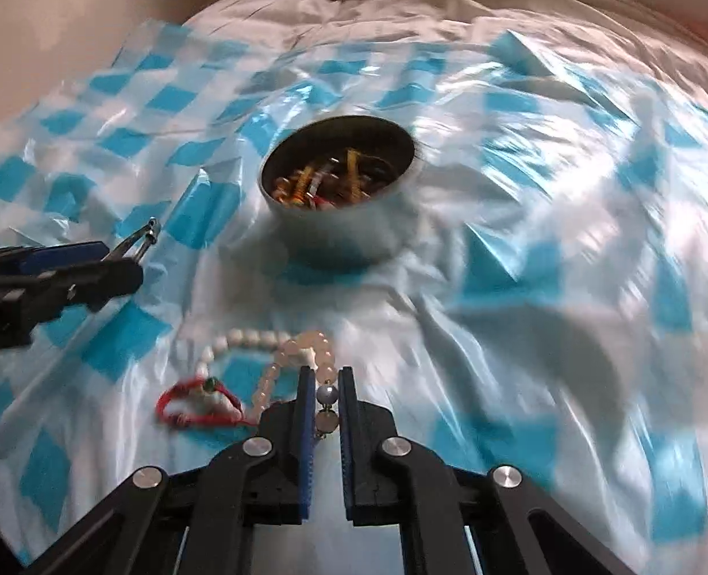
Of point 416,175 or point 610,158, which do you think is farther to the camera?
point 610,158

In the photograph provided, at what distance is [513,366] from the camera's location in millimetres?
145

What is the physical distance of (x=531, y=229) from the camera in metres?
0.191

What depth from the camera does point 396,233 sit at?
0.652 feet

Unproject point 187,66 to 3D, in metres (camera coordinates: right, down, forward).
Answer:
(-0.251, -0.347, 0.428)

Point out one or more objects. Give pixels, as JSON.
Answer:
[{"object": "white pearl strand", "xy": [233, 340]}, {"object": "red cord bracelet", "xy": [199, 403]}, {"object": "pale pink bead bracelet", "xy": [292, 362]}]

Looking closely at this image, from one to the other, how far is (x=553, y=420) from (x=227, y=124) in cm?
41.1

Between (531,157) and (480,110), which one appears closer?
(531,157)

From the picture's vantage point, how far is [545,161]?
9.07 inches

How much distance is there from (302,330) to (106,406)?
0.405 ft

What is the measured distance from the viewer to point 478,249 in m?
0.190

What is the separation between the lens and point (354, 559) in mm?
101

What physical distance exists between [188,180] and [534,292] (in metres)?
0.294

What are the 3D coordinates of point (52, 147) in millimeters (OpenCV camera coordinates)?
(-349, -169, 277)

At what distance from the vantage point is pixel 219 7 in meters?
0.494

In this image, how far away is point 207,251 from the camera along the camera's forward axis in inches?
8.84

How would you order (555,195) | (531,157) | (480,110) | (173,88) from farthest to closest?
(173,88), (480,110), (531,157), (555,195)

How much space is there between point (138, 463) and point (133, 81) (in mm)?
503
